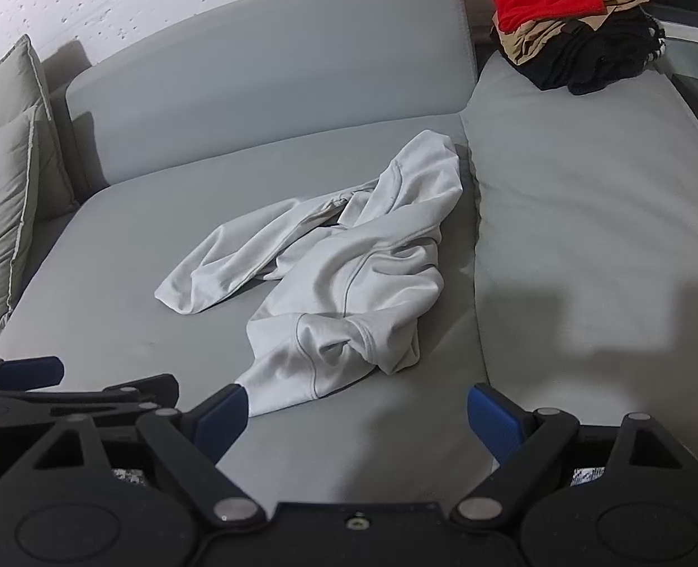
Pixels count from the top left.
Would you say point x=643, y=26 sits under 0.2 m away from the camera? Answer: no
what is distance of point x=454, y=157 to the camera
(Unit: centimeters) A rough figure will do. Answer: 50 cm
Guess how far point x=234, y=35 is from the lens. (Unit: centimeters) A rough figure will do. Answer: 59 cm
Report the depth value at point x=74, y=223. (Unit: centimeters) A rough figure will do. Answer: 71 cm
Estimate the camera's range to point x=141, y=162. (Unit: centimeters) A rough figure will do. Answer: 75 cm
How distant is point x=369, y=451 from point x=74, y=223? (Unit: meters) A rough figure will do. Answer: 0.75 m
